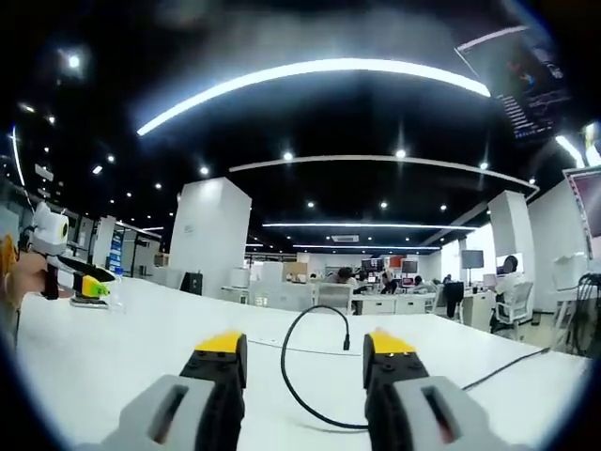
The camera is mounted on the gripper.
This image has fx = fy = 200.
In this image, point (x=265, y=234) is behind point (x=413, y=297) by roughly 10.6 feet.
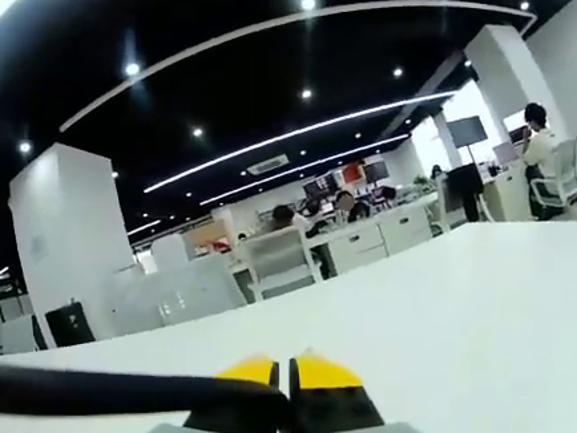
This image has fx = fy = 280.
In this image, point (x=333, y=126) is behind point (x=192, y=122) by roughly 2.5 feet.
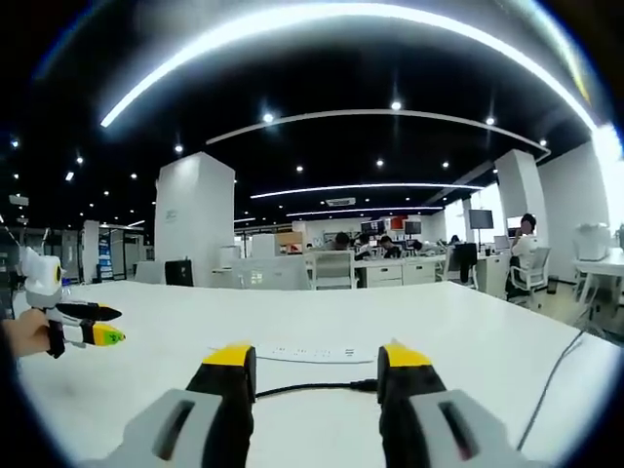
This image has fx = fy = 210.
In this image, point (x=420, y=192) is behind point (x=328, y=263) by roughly 8.0 feet.
